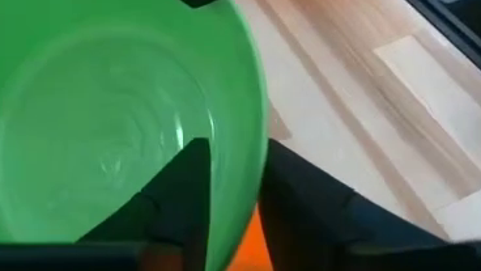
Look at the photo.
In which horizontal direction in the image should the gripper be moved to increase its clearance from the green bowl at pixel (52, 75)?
right
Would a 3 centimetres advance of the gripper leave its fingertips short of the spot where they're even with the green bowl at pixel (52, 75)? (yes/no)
Yes
